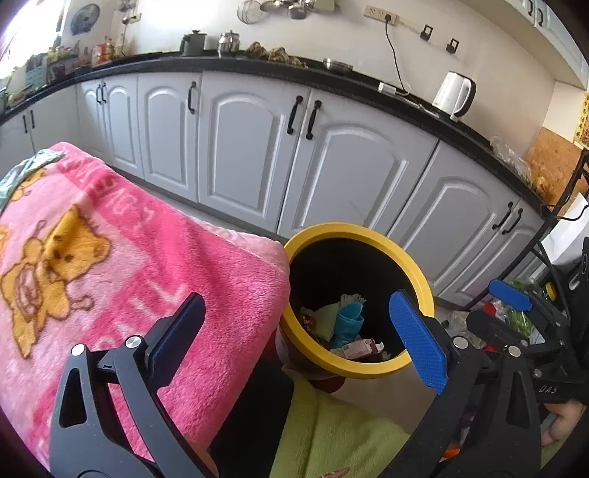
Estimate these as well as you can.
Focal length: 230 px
In this picture, how far from the camera is point (460,170) in centimetres? Reply in plain English.
Answer:
Point (460,170) sits 53cm from the camera.
Along the viewing direction, how far away is point (201,302) in centimetres? Reply in plain English.
Answer:
Point (201,302) appears at a camera distance of 10cm.
Please report the distance between the lens and point (284,406). In centimetres, please. Reply in plain English.
Answer:
From the lens, point (284,406) is about 19cm away.
Please tell me whether point (138,147) or point (136,180) is farther from the camera. Reply in plain English.
Answer:
Depth comparison of point (138,147) and point (136,180): the farther is point (136,180).
